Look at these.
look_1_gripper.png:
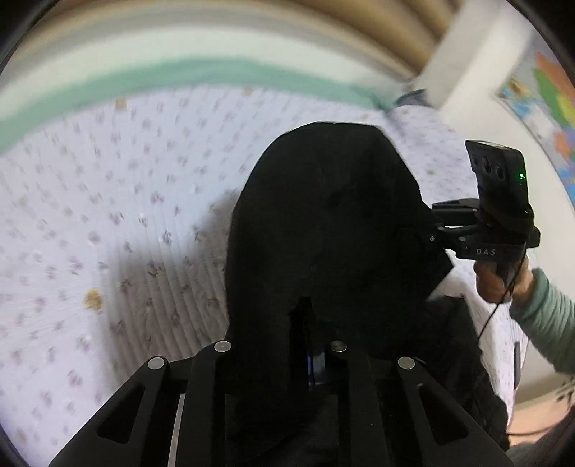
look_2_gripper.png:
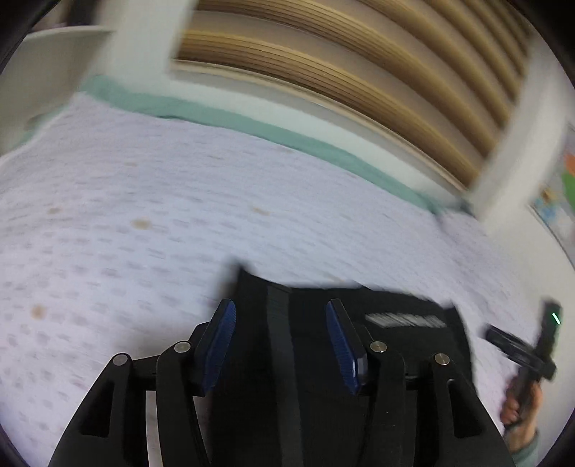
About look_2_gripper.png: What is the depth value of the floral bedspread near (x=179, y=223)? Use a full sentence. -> The camera is separated from the floral bedspread near (x=179, y=223) by 34.4 centimetres.
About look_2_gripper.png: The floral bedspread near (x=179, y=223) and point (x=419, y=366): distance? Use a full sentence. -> distance from the floral bedspread near (x=179, y=223) to point (x=419, y=366) is roughly 36.9 centimetres
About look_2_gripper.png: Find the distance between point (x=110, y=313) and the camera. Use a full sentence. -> As far as I can tell, point (x=110, y=313) is 20.0 centimetres from the camera.
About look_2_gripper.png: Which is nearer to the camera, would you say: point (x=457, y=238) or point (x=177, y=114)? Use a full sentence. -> In the comparison between point (x=457, y=238) and point (x=177, y=114), the closer to the camera is point (x=177, y=114).
